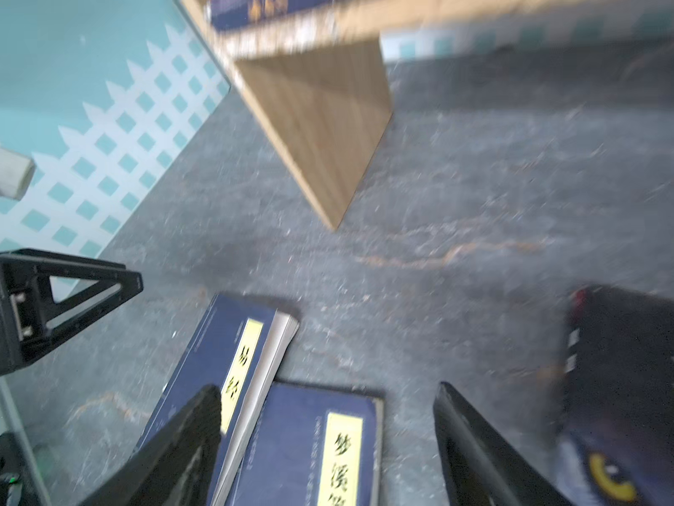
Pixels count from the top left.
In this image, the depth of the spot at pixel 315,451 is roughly 0.232m.
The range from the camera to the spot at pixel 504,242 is 0.269m.
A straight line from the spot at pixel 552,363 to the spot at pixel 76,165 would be 0.768m long.
